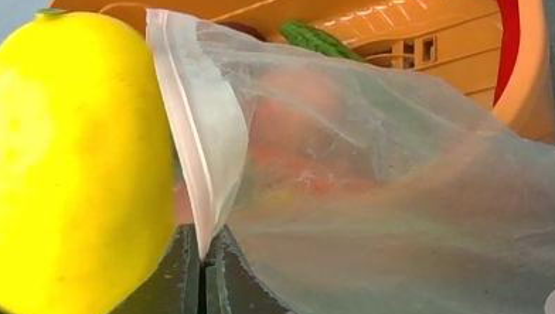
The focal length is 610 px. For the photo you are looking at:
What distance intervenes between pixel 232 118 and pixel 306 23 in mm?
417

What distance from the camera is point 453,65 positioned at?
0.451 metres

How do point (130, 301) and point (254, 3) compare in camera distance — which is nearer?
point (130, 301)

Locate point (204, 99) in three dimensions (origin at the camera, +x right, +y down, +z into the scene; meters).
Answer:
(-0.017, -0.013, 0.141)

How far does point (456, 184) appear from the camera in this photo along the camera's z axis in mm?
220

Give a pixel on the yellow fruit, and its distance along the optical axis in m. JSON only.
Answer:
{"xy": [60, 174], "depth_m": 0.143}

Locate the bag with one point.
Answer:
[518, 236]

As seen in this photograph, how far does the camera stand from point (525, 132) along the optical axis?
26.3 centimetres

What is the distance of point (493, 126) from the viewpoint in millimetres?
240

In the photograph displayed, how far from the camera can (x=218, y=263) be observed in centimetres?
11.3

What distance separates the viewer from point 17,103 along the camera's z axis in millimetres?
145

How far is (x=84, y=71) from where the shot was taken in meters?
0.148

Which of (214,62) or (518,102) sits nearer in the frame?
(214,62)

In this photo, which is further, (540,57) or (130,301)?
(540,57)

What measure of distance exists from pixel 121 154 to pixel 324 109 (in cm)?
6.2

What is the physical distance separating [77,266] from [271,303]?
0.074 m

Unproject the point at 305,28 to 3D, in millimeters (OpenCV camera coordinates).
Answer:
(22, -106, 517)

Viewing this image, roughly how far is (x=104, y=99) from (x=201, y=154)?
0.114 ft

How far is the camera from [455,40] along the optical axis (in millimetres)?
461
